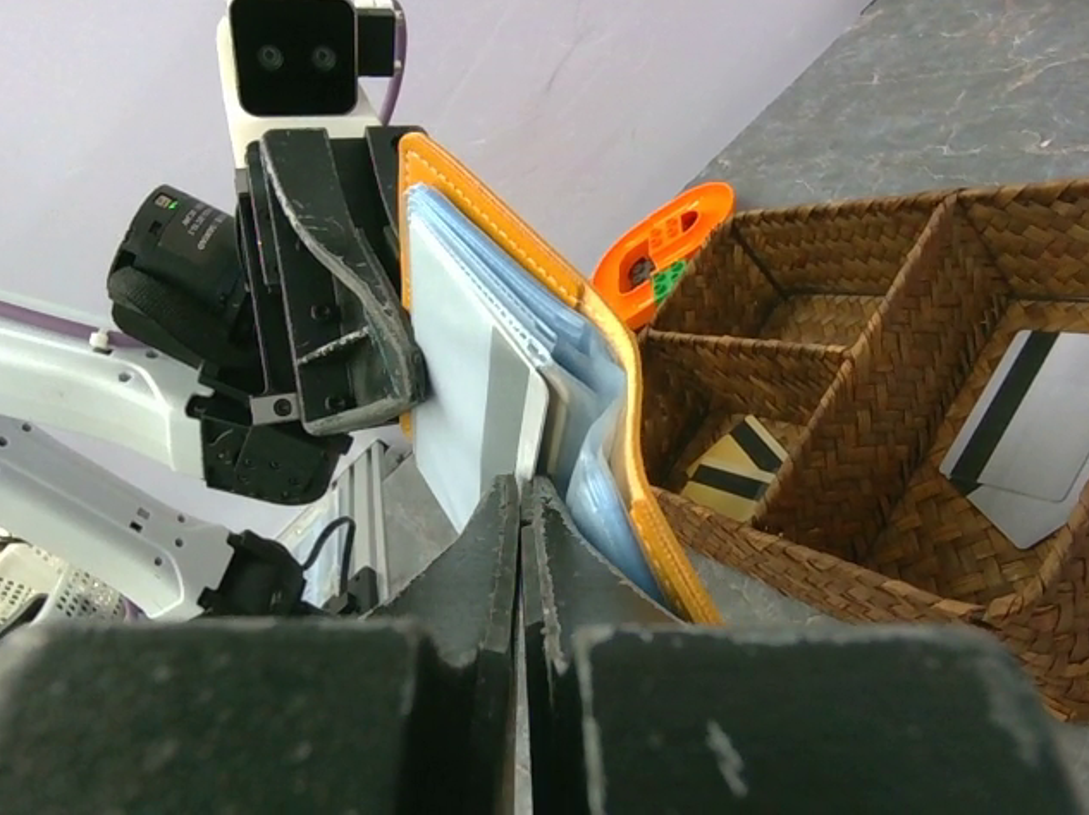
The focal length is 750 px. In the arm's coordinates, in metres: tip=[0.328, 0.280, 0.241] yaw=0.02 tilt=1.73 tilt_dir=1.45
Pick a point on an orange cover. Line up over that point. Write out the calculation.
Orange cover: at (429, 165)
Where the gripper would land: (521, 488)
Offset right in the picture ≈ 0.018 m, ignoring height (the point only appears left of the landing spot because of the viewpoint)
Offset up in the picture ≈ 0.041 m
Picture right, in the arm's axes = (cos(yaw), sin(yaw)) = (cos(0.02), sin(0.02)) = (1.000, 0.020)
Picture up, in the arm's axes = (-sin(yaw), cos(yaw)) = (-0.020, 1.000)
Move = offset right × picture right + offset up × picture up = 0.018 × (1.000, 0.020) + 0.041 × (-0.020, 1.000) = (0.017, 0.041) m
Target = tip + move = (0.328, 0.280) + (0.017, 0.041) = (0.345, 0.321) m
Length of the move = √(0.017² + 0.041²) = 0.044 m
Lined up before the move (within 0.02 m)? 0.044 ≥ 0.02, so no
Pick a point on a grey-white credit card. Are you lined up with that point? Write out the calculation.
Grey-white credit card: at (1041, 411)
Where the gripper would land: (521, 488)
Offset right in the picture ≈ 0.110 m
Offset up in the picture ≈ 0.148 m
Picture right, in the arm's axes = (cos(yaw), sin(yaw)) = (cos(0.02), sin(0.02)) = (1.000, 0.020)
Picture up, in the arm's axes = (-sin(yaw), cos(yaw)) = (-0.020, 1.000)
Move = offset right × picture right + offset up × picture up = 0.110 × (1.000, 0.020) + 0.148 × (-0.020, 1.000) = (0.107, 0.150) m
Target = tip + move = (0.328, 0.280) + (0.107, 0.150) = (0.435, 0.430) m
Length of the move = √(0.107² + 0.150²) = 0.184 m
Lined up (within 0.02 m)? 0.184 ≥ 0.02, so no
